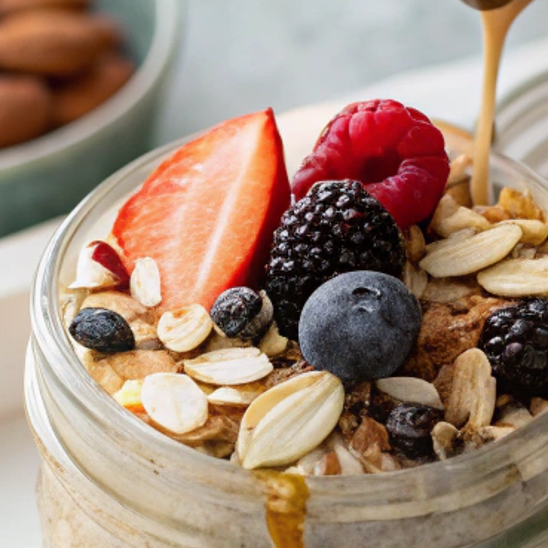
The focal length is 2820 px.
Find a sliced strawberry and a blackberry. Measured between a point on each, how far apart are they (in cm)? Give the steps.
Sliced strawberry: pixel (210, 210), depth ≈ 37.8 cm
Blackberry: pixel (328, 245), depth ≈ 35.8 cm
Offset in the image plane ≈ 1.6 cm
Depth offset = 37.8 - 35.8 = 2.0 cm
Straight-line distance = √(offset in the image plane² + depth offset²) = √(1.6² + 2.0²) = 2.6 cm
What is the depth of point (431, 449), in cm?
35.1
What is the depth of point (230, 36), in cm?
59.4
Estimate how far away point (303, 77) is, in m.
0.58
